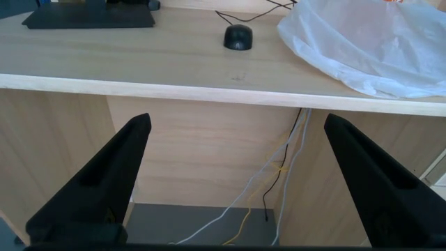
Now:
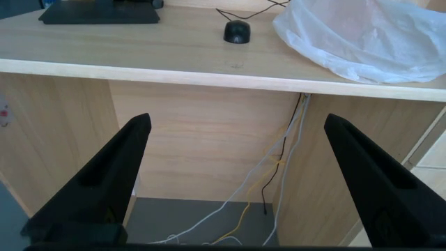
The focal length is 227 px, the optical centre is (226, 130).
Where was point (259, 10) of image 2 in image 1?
[261, 12]
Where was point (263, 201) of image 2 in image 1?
[264, 207]
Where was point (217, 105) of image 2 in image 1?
[217, 110]
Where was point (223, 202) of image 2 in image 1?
[224, 208]
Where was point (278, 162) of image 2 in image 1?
[280, 169]
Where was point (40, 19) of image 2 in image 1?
[23, 23]
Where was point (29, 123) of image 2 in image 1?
[16, 134]
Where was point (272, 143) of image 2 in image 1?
[274, 149]
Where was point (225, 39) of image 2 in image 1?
[225, 45]
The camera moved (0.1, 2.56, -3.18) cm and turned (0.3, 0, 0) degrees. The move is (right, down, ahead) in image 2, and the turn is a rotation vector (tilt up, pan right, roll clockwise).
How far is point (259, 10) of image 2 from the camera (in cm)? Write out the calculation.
Match in image 1: (261, 12)
Lens distortion: small
Without the rotation = (261, 12) rotated by (-0.3, 0, 0) degrees = (261, 14)
Shift in y = 14 - 10 = 4 px, too small to triangulate
Depth ~ 64.3 cm
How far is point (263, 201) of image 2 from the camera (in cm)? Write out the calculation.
Match in image 1: (264, 207)
Lens distortion: small
Without the rotation = (264, 207) rotated by (-0.3, 0, 0) degrees = (264, 208)
Shift in y = 208 - 201 = 7 px, too small to triangulate
Depth ~ 113.8 cm
